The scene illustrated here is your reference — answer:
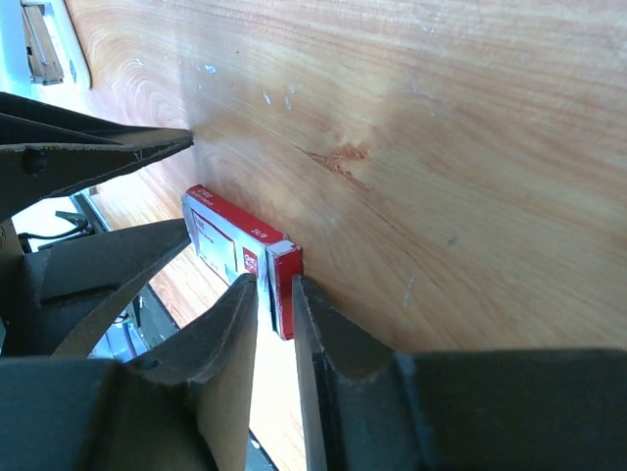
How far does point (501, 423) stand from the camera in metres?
0.03

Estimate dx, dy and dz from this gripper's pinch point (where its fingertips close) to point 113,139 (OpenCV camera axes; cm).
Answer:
(-6.2, -5.5, 1.3)

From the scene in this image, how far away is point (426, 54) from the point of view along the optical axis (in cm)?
8.5

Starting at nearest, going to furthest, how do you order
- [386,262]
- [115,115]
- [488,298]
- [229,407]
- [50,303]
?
1. [229,407]
2. [488,298]
3. [386,262]
4. [50,303]
5. [115,115]

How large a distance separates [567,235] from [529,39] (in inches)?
1.32

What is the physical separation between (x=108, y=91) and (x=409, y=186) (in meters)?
0.25

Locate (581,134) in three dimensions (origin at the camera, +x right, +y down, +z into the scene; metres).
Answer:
(0.042, -0.016, 0.070)

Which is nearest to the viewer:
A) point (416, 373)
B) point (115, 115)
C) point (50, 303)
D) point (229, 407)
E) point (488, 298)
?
point (416, 373)

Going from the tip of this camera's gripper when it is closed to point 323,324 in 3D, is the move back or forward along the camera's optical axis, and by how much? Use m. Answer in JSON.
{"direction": "back", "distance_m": 0.053}

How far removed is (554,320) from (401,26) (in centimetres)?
6.5

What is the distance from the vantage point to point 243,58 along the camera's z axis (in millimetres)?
136

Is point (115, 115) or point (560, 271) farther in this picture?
point (115, 115)

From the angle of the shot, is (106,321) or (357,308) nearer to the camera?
(357,308)

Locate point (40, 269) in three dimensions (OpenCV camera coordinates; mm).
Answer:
(-117, 14, 170)

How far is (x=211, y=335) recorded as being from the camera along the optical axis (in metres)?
0.09

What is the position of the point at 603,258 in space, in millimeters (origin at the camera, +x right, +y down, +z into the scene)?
(48, 4, 73)

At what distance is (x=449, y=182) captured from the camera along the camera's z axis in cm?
9.1

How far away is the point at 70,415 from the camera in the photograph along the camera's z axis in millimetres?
30

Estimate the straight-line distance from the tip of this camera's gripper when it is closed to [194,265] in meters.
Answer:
0.11

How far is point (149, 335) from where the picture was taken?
407 millimetres

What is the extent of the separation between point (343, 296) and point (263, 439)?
0.15 meters

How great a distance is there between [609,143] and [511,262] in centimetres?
2.8

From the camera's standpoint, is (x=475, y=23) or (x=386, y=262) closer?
(x=475, y=23)

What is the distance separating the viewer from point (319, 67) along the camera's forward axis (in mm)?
110

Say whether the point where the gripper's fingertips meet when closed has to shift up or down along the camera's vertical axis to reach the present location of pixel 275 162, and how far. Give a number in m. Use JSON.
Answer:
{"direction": "up", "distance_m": 0.042}

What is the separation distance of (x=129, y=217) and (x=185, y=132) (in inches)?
7.39

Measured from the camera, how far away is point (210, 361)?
0.236 ft
